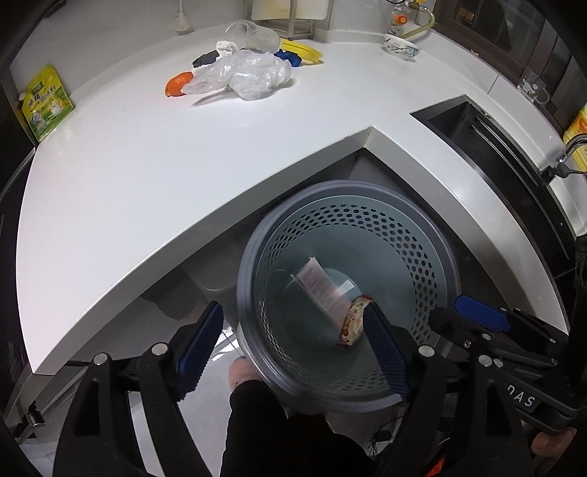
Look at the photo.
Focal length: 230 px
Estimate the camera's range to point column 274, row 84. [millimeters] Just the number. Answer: 228
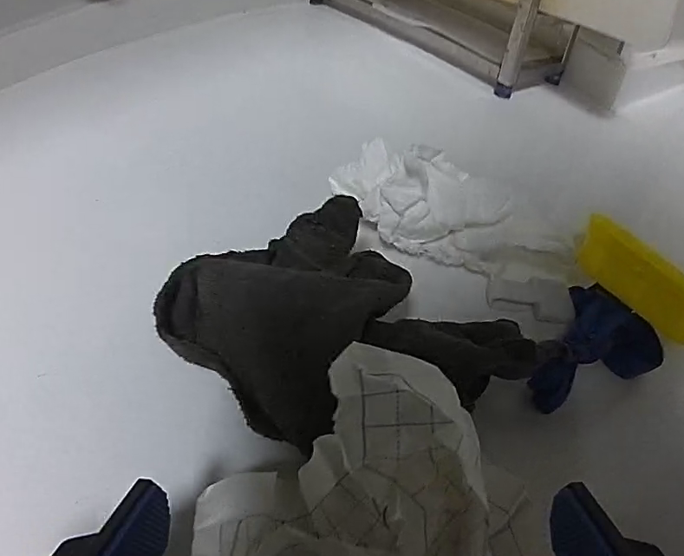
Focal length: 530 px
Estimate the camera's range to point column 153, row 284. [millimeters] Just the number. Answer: 197
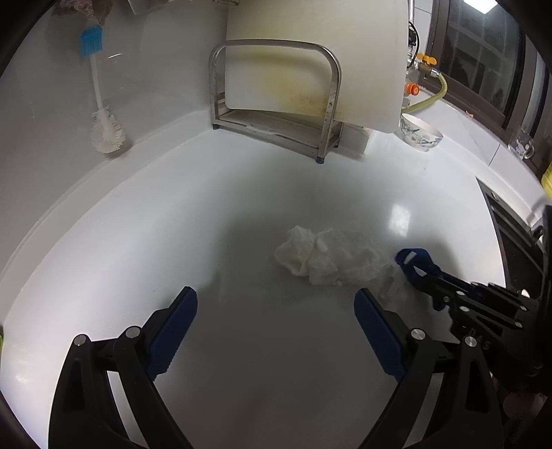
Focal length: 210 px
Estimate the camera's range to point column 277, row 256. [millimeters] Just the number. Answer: 176
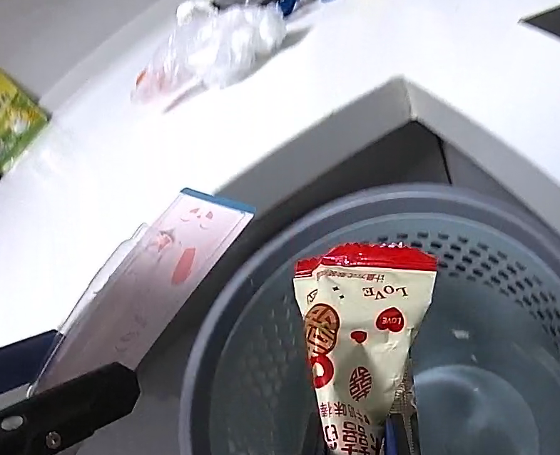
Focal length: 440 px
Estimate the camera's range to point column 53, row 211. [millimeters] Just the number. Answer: 398
